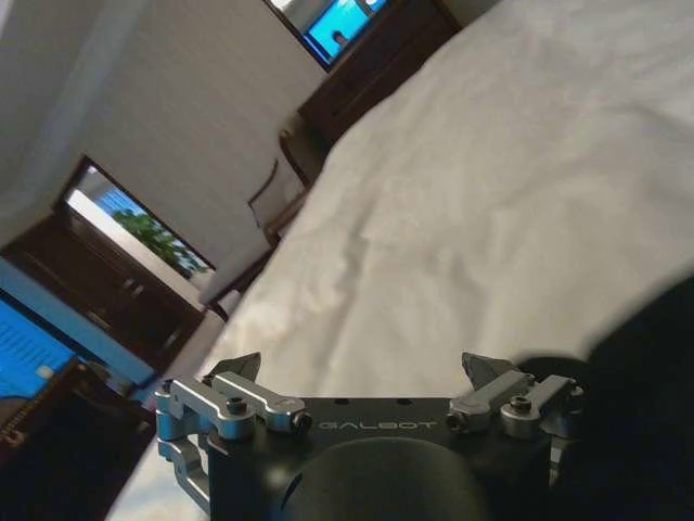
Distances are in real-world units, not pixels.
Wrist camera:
**Question:** How much distance lies between the spot at pixel (80,366) and the spot at pixel (56,347), point to point?
**Answer:** About 1.88m, straight-line.

**Question:** Report the depth value at the spot at pixel (100,353).
**Answer:** The depth is 4.53m.

**Question:** In this picture, how far from the camera is the spot at pixel (326,52)?
**Answer:** 3.25m.

**Question:** Is the spot at pixel (331,130) nearer than 6m to the camera or not? Return a boolean.
**Answer:** true

**Question:** Guess how far the spot at pixel (27,105) is from the lens.
**Answer:** About 3.47m from the camera.

**Question:** Which is the more distant of the spot at pixel (205,258) and the spot at pixel (80,366)?
**Answer:** The spot at pixel (205,258) lies farther out.

**Question:** Is distance camera to the spot at pixel (56,347) smaller than 1.9m? Return a boolean.
**Answer:** false

**Question:** Length of the straight line joining the spot at pixel (326,52) and the spot at pixel (100,353)?
**Answer:** Just about 3.79m.

